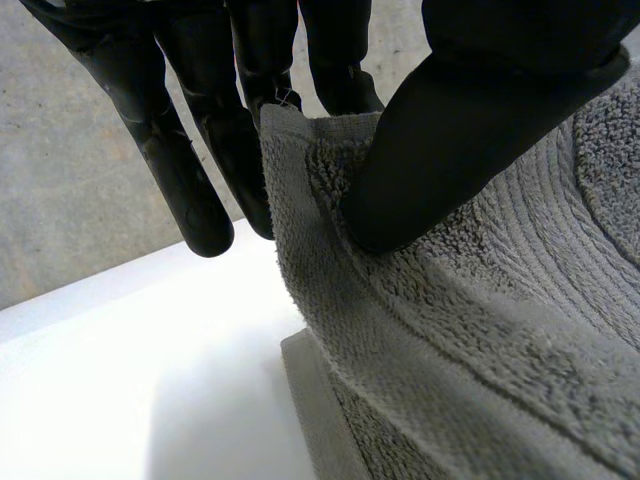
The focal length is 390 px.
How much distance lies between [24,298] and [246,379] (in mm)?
449

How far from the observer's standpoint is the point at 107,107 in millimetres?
498

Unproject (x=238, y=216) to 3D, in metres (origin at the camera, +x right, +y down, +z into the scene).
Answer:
(-0.123, -0.040, 0.585)

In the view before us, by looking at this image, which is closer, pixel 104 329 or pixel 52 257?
pixel 104 329

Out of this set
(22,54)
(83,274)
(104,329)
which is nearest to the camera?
(104,329)

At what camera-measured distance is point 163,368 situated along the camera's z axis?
250mm

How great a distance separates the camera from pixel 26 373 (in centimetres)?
30.6

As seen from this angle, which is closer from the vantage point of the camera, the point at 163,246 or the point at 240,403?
the point at 240,403

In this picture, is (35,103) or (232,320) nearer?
(232,320)

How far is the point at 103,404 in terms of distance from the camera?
233 mm

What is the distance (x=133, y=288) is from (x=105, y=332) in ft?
0.309

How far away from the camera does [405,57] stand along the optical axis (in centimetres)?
63.5

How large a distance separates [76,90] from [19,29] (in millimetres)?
79

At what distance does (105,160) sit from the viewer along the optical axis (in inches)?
20.07

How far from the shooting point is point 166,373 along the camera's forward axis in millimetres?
244

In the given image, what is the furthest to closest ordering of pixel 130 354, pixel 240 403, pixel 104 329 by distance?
1. pixel 104 329
2. pixel 130 354
3. pixel 240 403

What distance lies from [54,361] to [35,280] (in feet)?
0.854

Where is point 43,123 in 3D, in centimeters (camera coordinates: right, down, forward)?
(-34.0, -14.7, 47.7)

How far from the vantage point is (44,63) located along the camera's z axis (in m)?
0.464

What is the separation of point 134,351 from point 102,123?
1.145 feet

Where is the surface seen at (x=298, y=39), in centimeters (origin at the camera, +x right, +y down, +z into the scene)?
(-3.3, -29.6, 56.7)

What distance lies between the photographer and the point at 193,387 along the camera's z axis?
8.80 inches

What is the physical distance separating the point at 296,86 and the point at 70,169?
1.072 feet
